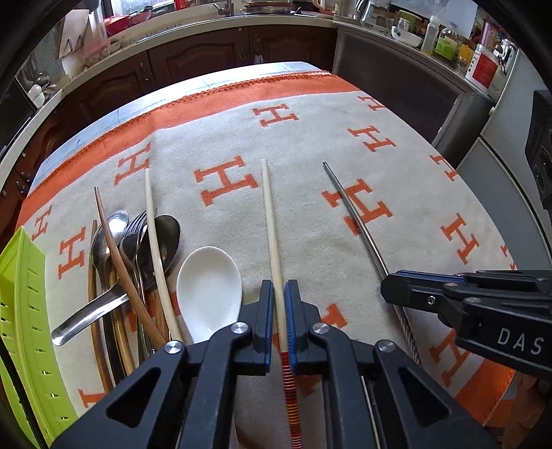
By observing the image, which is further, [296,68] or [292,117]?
[296,68]

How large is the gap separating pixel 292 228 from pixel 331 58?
960mm

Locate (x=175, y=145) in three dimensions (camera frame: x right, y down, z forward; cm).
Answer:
(-10.5, -9.4, 19.4)

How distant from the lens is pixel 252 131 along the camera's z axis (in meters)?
0.204

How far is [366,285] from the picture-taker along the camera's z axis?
129 mm

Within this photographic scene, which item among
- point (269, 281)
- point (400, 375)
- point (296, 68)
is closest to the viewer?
point (400, 375)

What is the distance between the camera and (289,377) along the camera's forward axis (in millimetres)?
97

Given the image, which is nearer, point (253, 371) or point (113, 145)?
point (253, 371)

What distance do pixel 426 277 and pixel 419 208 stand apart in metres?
0.095

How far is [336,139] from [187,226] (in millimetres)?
169

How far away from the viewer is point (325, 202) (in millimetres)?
161

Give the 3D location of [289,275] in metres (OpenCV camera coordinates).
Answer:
(0.009, 0.026, 0.133)

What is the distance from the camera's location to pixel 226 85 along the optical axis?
0.278 metres

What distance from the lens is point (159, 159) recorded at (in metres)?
0.184

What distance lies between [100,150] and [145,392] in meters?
0.302

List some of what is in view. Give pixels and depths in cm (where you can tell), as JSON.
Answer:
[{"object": "cream chopstick", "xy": [269, 214], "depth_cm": 15.2}, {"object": "white ceramic spoon", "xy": [207, 287], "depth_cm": 12.7}, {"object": "lime-green slotted tray", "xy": [21, 311]}]

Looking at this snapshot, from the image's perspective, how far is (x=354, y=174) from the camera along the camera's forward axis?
17.7cm

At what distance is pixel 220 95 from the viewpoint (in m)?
0.251
